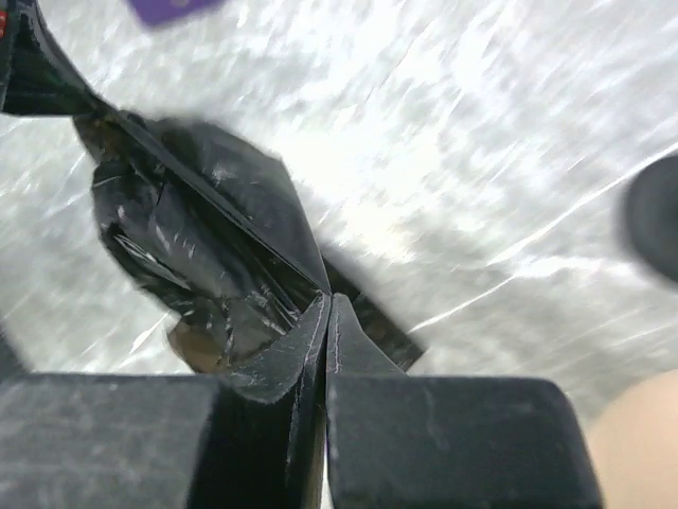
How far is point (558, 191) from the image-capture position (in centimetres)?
35.6

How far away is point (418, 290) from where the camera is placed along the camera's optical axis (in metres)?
0.37

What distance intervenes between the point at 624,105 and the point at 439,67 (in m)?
0.17

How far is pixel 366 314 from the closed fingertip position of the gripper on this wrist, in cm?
22.5

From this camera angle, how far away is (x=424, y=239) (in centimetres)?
37.4

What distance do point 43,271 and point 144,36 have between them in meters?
0.29

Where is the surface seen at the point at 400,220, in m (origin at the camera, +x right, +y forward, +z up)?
(0.049, 0.381, 0.029)

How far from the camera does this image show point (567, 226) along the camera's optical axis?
1.147ft

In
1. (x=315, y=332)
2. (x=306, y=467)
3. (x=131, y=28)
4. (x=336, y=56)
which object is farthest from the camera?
(x=131, y=28)

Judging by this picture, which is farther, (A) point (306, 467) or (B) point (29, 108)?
(B) point (29, 108)

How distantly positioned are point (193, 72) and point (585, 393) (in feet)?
1.62

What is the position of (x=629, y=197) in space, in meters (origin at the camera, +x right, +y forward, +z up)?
(0.231, 0.336, 0.044)

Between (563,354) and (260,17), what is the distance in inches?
17.69

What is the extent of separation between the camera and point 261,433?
4.8 centimetres

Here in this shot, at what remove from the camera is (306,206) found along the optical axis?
403mm

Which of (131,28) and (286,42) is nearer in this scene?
(286,42)

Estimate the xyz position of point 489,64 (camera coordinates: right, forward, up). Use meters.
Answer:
(0.134, 0.388, 0.176)

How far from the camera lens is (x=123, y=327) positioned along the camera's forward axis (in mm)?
425

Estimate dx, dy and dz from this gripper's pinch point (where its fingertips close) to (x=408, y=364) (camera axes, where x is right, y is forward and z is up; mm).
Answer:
(58, 208, -78)

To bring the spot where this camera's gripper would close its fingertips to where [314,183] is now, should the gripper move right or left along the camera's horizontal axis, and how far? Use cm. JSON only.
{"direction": "left", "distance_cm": 2.6}

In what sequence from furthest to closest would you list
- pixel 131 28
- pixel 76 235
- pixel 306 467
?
1. pixel 131 28
2. pixel 76 235
3. pixel 306 467

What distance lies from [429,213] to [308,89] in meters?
0.18

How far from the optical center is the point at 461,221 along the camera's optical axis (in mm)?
369

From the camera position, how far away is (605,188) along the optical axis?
1.142 feet

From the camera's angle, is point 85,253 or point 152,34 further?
point 152,34

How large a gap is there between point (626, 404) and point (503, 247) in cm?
15.2

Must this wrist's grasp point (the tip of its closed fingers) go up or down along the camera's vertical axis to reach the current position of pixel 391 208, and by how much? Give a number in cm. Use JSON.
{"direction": "up", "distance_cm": 5.9}
